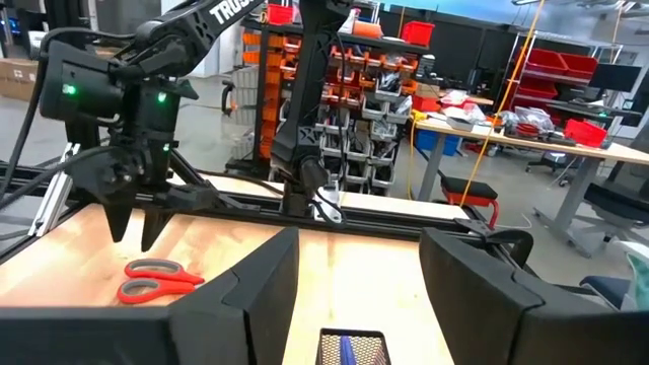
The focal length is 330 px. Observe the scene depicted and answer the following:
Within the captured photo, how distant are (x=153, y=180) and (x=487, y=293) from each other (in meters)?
0.415

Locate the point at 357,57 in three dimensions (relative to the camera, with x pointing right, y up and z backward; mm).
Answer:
(189, 758, -1952)

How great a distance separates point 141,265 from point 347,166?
1840mm

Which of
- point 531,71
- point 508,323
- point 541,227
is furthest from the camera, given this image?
point 531,71

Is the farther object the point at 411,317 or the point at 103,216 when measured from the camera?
the point at 103,216

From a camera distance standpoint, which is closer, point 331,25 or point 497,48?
point 331,25

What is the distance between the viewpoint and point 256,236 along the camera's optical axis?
0.542 meters

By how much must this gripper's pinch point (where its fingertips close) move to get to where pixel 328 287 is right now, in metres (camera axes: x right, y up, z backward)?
(-0.008, -0.126, -0.348)

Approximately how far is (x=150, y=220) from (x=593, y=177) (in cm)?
307.4

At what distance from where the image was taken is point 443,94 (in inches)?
99.82

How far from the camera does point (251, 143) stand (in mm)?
2671

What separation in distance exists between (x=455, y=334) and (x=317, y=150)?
490 mm

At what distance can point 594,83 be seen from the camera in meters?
3.617

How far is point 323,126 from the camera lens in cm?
207.9

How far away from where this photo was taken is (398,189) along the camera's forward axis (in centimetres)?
269.2

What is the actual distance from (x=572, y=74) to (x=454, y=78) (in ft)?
4.174

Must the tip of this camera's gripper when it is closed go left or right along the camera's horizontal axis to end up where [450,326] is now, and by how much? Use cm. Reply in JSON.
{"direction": "right", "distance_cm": 2.2}

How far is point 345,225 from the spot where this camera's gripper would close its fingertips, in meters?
0.482

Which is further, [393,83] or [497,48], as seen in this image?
[497,48]

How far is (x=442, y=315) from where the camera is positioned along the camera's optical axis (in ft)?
0.290

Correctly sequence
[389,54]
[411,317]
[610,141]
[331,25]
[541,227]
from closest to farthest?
[411,317]
[331,25]
[389,54]
[610,141]
[541,227]

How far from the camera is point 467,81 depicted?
12.624 ft

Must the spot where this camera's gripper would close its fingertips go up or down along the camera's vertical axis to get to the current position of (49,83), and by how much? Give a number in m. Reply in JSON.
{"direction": "up", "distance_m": 0.121}

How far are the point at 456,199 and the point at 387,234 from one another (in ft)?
5.655

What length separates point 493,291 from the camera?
0.216 feet

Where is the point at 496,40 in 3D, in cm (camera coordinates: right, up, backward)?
(204.9, 173.1, -389.7)

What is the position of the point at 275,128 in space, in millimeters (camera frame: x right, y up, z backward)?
(-382, 421, -2474)
